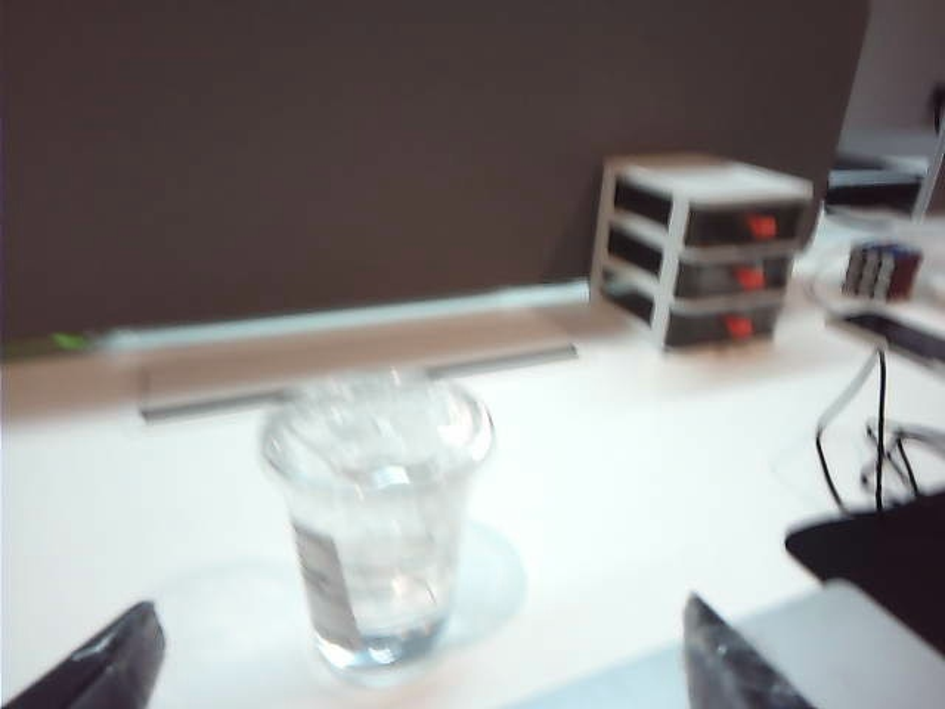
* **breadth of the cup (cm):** 7.3
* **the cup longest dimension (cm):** 12.6
